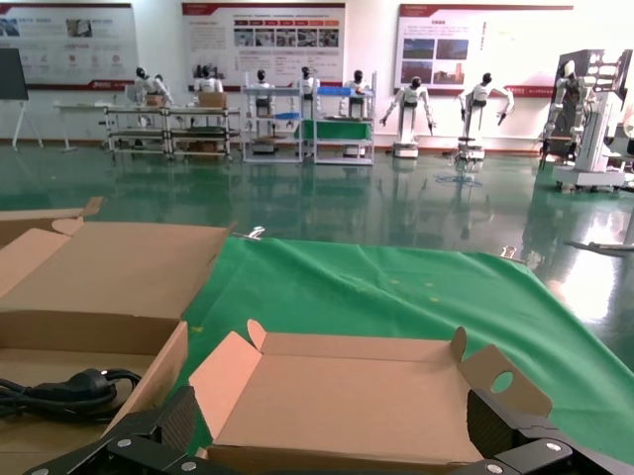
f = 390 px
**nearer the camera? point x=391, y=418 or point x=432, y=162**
Point x=391, y=418.

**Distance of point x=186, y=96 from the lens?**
5.40 m.

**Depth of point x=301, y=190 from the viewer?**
3.72 m.

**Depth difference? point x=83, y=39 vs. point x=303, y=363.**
4.83 m.

